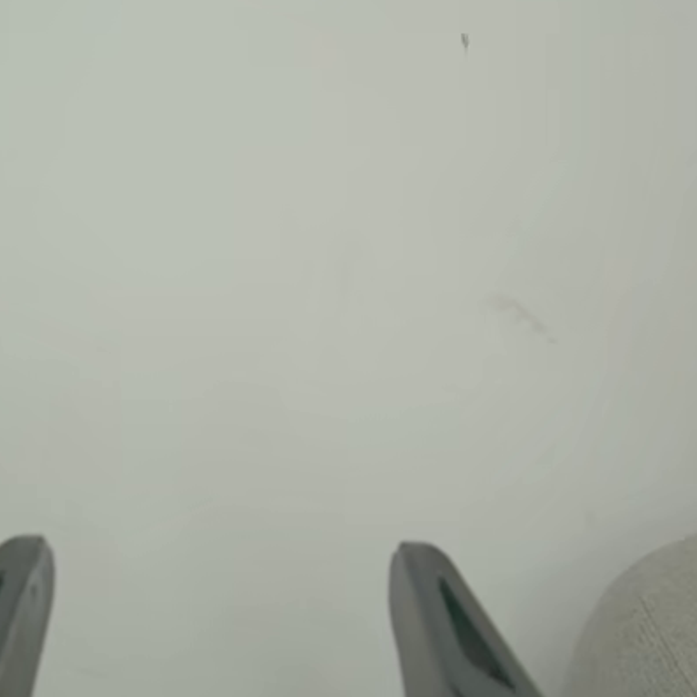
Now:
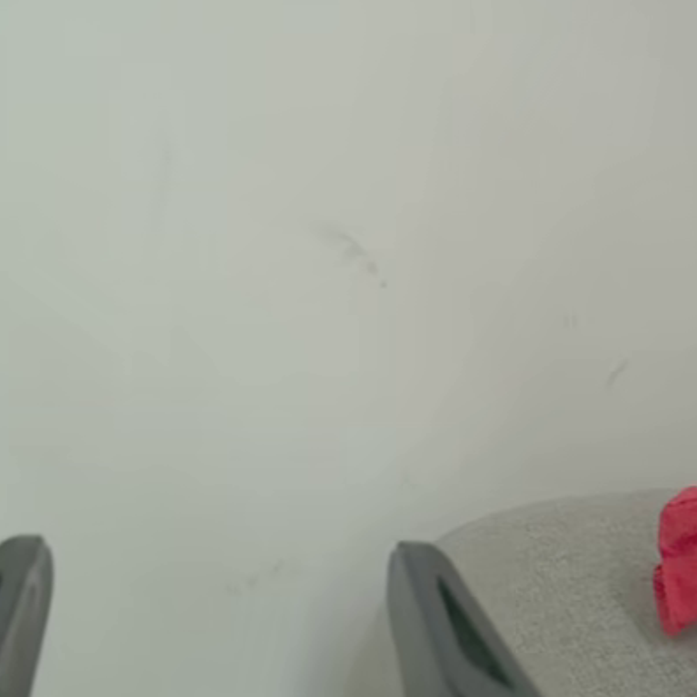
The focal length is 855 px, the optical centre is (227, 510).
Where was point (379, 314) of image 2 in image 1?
[550, 366]
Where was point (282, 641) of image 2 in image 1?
hidden
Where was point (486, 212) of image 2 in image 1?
[643, 264]
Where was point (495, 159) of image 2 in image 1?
[646, 217]
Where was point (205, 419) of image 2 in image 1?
[395, 477]
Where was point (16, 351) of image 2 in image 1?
[227, 433]
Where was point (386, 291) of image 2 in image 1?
[554, 345]
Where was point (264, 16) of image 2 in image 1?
[426, 127]
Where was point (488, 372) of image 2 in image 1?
[660, 408]
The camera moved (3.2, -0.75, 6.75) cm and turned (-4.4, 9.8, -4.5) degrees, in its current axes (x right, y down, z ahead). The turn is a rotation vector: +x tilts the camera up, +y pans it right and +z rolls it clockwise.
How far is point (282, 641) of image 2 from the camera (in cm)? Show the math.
In image 1: hidden, so can't triangulate
Depth by eye ≈ 63.1 cm
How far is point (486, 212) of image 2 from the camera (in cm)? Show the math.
In image 1: (643, 264)
Lens distortion: small
Without the rotation = (643, 264) rotated by (4.4, -9.8, 4.5) degrees = (501, 237)
Disparity in y = 237 − 212 = 25 px
Pixels from centre = 237 − 510 = -273 px
Depth = (focal length × move down − pixels from centre × move ahead) ÷ disparity = (855 × (-0.75) − (-273) × 6.75) ÷ 25 = (-641.25 − (-1842.75)) ÷ 25 = 1201.5 ÷ 25 = 48.1 cm
